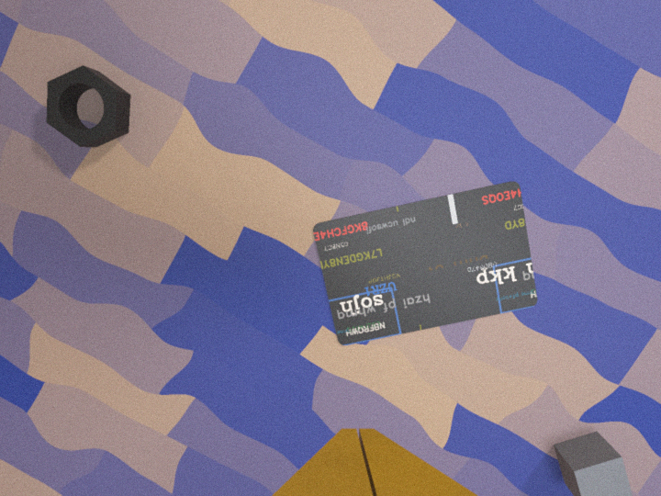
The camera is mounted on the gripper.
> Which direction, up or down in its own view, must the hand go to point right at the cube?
down
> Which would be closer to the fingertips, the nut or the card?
the card
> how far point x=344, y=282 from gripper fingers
9.1 centimeters
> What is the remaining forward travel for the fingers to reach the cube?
6.7 centimeters
